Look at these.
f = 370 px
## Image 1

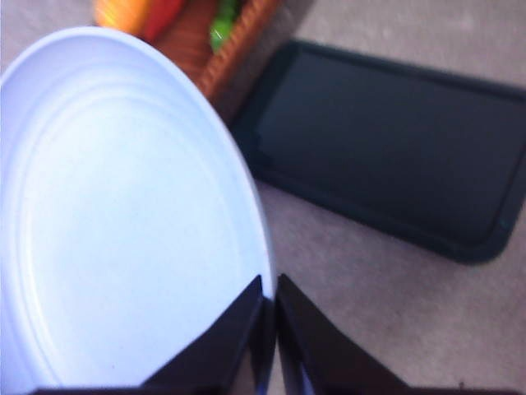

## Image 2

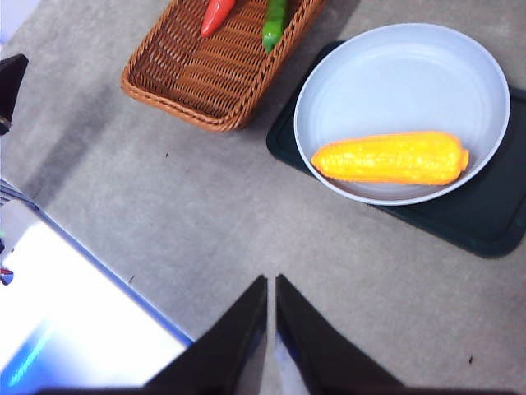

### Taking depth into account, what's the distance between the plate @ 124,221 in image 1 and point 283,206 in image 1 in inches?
7.0in.

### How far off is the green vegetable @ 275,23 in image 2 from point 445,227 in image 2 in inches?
11.3in.

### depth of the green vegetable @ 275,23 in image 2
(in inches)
16.8in.

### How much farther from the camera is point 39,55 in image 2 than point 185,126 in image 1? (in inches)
19.7in.

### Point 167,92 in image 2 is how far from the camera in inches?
19.2in.

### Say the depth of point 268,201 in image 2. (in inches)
15.9in.

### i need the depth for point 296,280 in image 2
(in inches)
14.3in.

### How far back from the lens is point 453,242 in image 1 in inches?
11.2in.

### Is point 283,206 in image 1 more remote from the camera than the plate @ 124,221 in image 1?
Yes.

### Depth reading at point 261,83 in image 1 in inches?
15.8in.

